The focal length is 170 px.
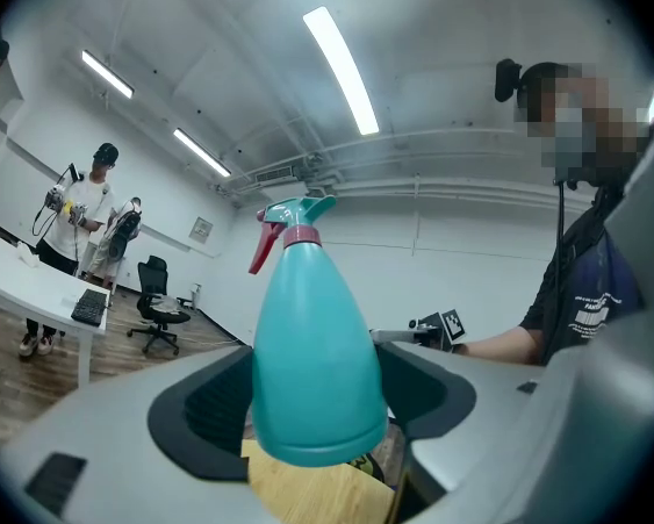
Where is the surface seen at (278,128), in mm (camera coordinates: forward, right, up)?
(2781, -922, 2568)

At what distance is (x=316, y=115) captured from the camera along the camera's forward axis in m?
2.424

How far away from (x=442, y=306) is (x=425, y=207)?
66.47 inches

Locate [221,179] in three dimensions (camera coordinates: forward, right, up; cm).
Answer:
(404.9, -288.4, 224.7)

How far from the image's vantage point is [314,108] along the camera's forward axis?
2.298 meters

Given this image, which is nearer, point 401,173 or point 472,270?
point 472,270

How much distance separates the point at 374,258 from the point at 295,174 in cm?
211.7

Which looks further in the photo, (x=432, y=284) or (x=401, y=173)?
(x=401, y=173)

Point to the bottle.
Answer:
(317, 356)

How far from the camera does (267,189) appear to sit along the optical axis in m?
3.598

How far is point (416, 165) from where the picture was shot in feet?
9.700

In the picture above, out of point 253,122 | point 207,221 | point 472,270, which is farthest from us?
point 207,221

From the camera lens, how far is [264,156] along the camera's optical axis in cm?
350.9

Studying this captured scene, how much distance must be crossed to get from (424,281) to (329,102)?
123.76 inches

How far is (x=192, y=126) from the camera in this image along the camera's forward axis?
2.450 metres

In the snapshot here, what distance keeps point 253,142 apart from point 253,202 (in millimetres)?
2168

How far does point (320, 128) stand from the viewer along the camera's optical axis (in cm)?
265.7

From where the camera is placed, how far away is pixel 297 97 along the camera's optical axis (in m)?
2.119
